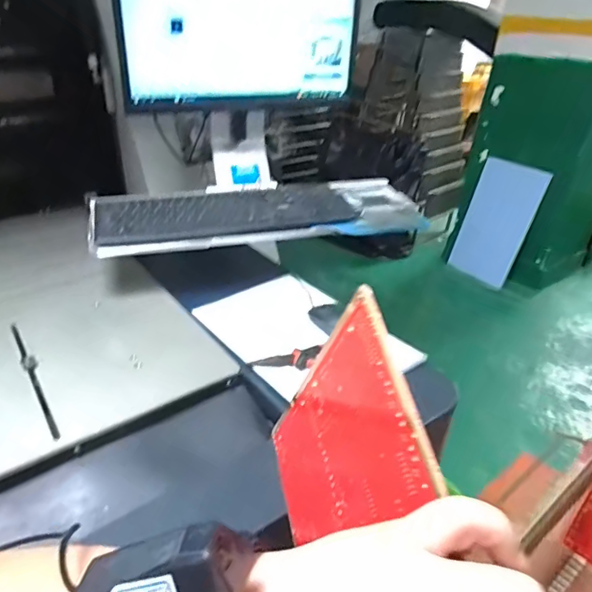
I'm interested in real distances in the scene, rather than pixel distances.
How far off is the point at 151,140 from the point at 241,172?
0.882 ft

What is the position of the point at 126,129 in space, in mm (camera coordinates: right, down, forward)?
(-386, -378, 1054)

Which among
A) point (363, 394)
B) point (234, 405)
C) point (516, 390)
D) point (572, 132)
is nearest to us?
point (363, 394)

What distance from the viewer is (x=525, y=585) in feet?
0.577

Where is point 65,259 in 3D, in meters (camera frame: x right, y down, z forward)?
(-0.451, -0.071, 0.903)

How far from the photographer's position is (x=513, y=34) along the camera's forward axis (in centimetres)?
230.6

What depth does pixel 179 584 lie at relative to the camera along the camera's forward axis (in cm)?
16.8

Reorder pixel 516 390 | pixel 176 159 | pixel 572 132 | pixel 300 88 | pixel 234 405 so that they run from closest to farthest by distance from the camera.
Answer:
pixel 234 405 → pixel 300 88 → pixel 176 159 → pixel 516 390 → pixel 572 132

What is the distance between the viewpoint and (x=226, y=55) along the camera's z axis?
2.775 feet

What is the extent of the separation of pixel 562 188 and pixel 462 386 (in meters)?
1.154

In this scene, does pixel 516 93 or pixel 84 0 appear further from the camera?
pixel 516 93

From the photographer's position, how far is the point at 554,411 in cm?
188.1

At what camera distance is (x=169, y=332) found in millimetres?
712

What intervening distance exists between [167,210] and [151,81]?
0.752ft

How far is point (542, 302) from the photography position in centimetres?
252.7

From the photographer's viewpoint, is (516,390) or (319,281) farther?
(319,281)

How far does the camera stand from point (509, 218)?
254.5cm

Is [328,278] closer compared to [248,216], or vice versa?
[248,216]

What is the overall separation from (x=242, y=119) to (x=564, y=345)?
6.357ft

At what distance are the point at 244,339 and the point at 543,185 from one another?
2.165 meters

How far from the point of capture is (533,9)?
7.378ft

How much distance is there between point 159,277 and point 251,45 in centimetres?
47.1

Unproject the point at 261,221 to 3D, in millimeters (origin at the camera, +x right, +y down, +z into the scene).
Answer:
(-61, -128, 816)
